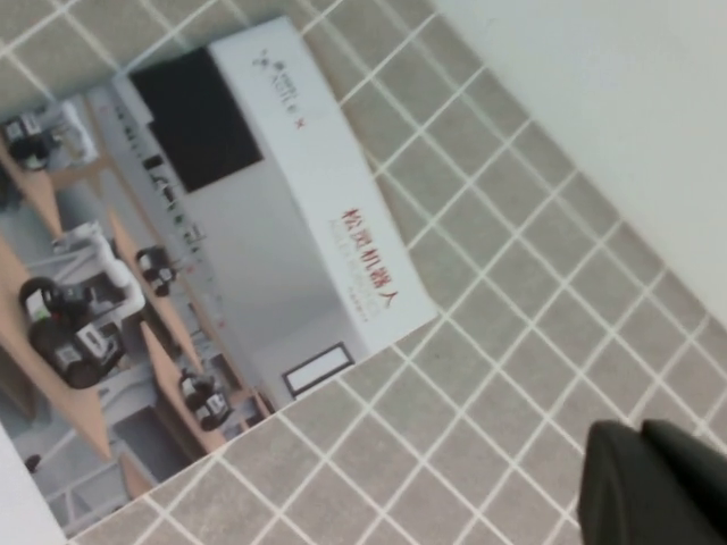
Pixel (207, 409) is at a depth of 38 cm.
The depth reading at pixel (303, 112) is 42 cm.
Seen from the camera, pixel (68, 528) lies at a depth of 35 cm.
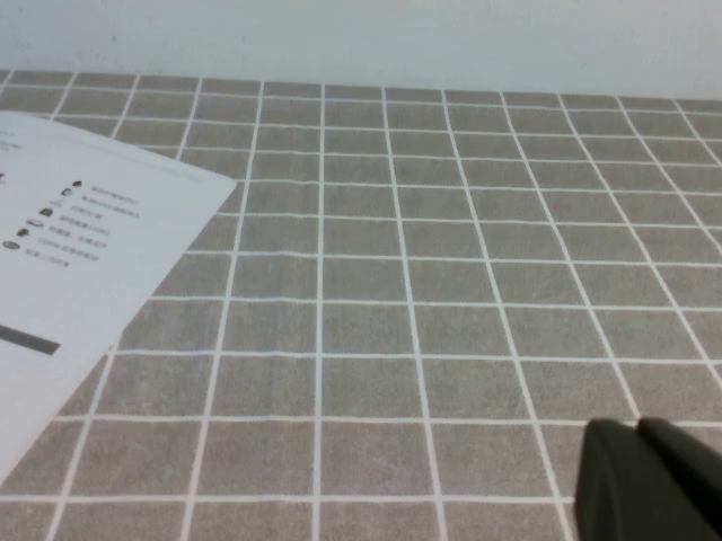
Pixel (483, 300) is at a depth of 37 cm.
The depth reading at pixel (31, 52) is 53 cm.
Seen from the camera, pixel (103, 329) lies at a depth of 33 cm.
